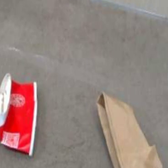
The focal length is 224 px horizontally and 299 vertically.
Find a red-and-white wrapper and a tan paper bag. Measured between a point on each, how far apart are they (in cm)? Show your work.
Red-and-white wrapper: at (15, 118), depth ≈ 50.1 cm
Tan paper bag: at (132, 154), depth ≈ 43.9 cm
Difference in the image plane ≈ 24.7 cm
Depth difference = 50.1 - 43.9 = 6.2 cm
Distance = √(difference in the image plane² + depth difference²) = √(24.7² + 6.2²) = 25.5 cm
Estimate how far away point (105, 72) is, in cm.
67.7
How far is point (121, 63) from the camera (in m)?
0.718
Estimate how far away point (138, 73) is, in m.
0.692
